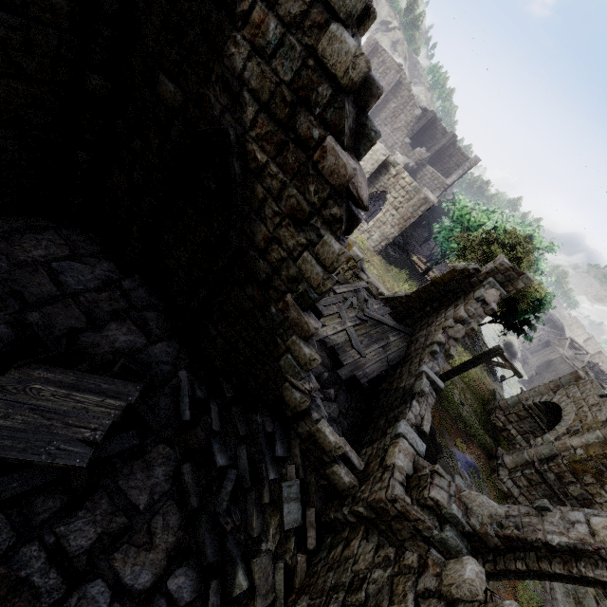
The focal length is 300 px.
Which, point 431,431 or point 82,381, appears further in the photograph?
point 431,431

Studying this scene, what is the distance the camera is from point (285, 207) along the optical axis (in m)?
4.62

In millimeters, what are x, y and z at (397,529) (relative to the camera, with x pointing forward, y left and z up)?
(5141, -1598, -3831)

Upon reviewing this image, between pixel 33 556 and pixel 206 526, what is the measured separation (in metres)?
2.15

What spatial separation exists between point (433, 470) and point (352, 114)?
5.83 meters

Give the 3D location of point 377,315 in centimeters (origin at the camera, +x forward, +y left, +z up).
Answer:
(1258, -309, -49)

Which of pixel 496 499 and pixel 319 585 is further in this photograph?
pixel 496 499

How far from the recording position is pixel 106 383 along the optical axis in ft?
16.0

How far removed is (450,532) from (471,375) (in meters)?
21.6

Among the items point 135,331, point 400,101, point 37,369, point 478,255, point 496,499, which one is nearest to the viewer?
point 37,369

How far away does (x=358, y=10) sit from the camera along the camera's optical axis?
137 inches

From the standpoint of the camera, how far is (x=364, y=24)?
3.83 meters

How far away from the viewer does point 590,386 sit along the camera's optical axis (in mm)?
16797

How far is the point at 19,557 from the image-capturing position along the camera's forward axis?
147 inches

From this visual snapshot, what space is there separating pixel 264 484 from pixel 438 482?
3.03 metres

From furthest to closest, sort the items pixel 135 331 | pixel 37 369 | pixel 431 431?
pixel 431 431 → pixel 135 331 → pixel 37 369

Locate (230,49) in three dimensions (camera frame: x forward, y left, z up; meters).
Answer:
(4.19, 1.00, 3.50)

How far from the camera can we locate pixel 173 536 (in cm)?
474

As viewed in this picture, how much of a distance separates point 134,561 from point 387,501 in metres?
3.89

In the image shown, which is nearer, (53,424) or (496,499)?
(53,424)

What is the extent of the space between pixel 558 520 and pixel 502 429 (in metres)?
18.6

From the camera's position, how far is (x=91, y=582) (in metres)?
3.97

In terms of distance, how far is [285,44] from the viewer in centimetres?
386
